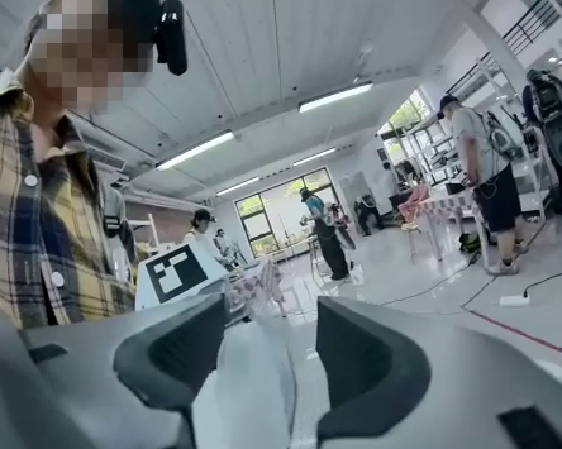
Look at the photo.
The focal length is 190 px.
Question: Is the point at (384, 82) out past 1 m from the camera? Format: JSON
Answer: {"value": true}

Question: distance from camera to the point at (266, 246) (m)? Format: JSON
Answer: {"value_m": 4.76}

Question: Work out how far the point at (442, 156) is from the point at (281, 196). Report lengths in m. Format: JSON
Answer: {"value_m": 3.48}

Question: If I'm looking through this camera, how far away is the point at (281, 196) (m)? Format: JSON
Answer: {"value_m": 4.70}

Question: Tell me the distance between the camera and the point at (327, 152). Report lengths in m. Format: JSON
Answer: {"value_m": 4.56}

